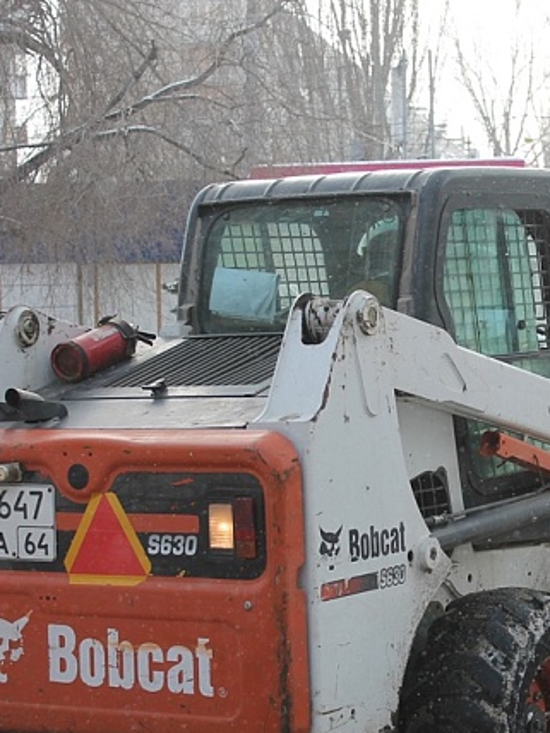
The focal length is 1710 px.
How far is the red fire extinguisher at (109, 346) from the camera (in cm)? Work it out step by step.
Endpoints: (60, 380), (147, 332)
Actual size: about 33.2 cm
Apparent size = sqrt((147 - 60)^2 + (380 - 332)^2) = 99 px
Distance from the camera = focal length * actual size / apparent size = 1710 * 33.2 / 99 = 573.5 cm
